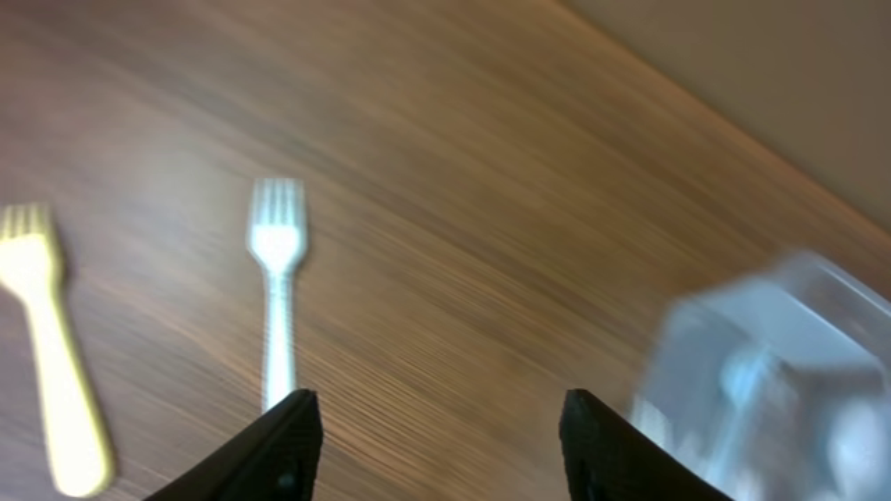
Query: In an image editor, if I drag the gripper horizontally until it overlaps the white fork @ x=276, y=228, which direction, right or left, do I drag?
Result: left
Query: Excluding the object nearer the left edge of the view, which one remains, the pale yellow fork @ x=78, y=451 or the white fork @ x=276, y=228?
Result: the white fork
